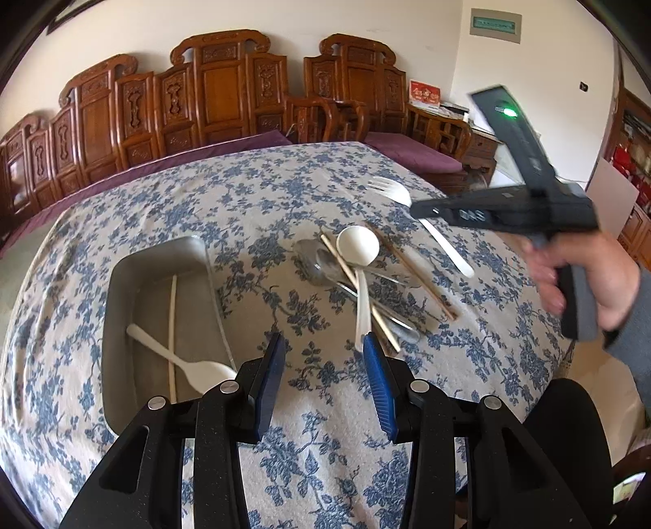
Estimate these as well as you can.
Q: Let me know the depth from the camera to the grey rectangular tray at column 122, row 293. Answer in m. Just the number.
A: 0.220
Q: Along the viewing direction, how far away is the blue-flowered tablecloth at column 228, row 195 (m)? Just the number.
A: 0.433
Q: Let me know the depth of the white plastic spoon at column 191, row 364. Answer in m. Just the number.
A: 0.201
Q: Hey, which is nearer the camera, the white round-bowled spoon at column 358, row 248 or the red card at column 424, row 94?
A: white round-bowled spoon
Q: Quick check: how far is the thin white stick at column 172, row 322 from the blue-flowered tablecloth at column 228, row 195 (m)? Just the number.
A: 0.284
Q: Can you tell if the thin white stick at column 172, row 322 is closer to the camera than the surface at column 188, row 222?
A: Yes.
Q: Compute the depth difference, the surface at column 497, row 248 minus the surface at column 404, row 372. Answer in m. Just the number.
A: 0.299
